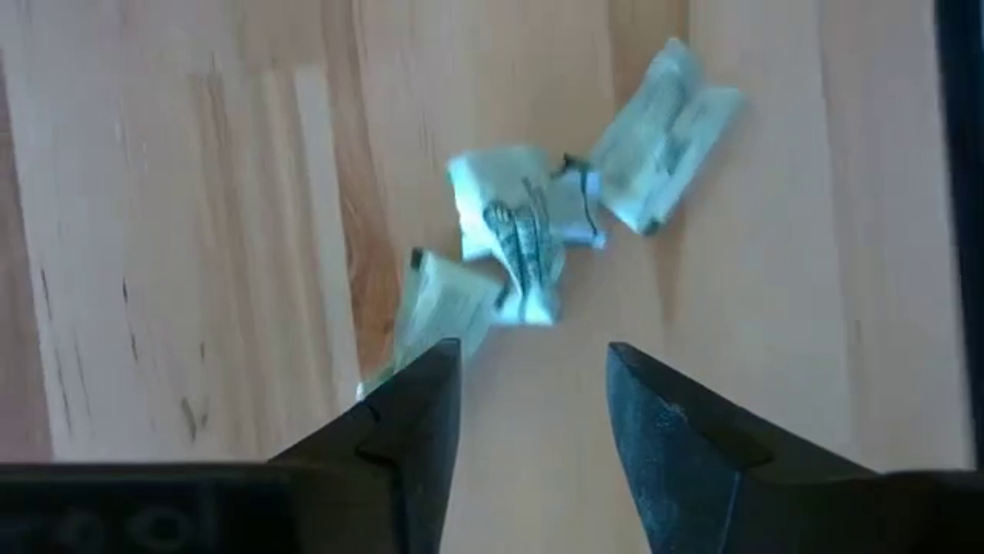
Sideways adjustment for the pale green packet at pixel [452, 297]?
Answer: left: 2.3 centimetres
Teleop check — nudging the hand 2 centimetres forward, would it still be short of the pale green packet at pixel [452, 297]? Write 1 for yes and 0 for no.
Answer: 1
